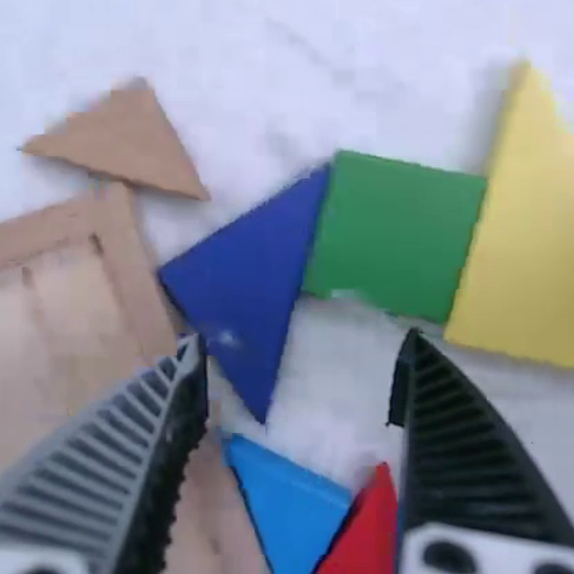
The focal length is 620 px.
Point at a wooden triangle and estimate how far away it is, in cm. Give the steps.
Location: (122, 143)
Edge pixels: (112, 179), (141, 81)
Span in pixels = sqrt((141 - 112)^2 + (179 - 81)^2) = 102 px
Real span ≈ 2.8 cm
Distance from the camera = focal length * real span / span in pixels = 620 * 2.8 / 102 = 17.0 cm
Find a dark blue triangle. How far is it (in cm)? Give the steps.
Location: (252, 275)
Edge pixels: (171, 260), (299, 294)
Span in pixels = sqrt((299 - 171)^2 + (294 - 260)^2) = 132 px
Real span ≈ 3.6 cm
Distance from the camera = focal length * real span / span in pixels = 620 * 3.6 / 132 = 16.9 cm
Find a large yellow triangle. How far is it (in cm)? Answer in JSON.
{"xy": [553, 259], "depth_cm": 15.7}
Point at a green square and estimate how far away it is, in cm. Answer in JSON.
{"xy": [396, 233], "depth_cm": 16.3}
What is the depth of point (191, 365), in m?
0.12
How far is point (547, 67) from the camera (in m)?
0.16
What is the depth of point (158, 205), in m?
0.17
